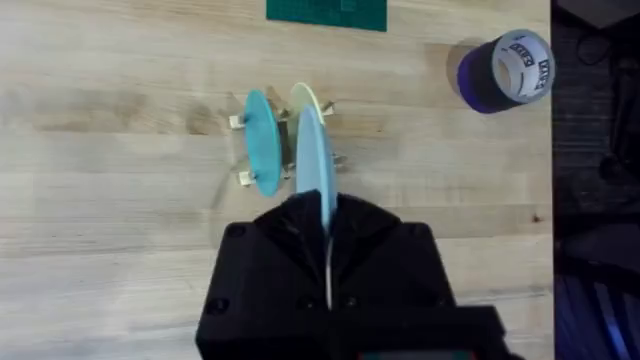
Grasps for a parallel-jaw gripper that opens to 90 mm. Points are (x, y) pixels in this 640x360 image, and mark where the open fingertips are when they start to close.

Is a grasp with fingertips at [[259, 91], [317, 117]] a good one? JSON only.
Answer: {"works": false, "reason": "slips"}

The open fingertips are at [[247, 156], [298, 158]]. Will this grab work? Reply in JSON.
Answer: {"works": true}

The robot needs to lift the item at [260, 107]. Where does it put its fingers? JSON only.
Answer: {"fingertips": [[243, 145], [297, 133]]}

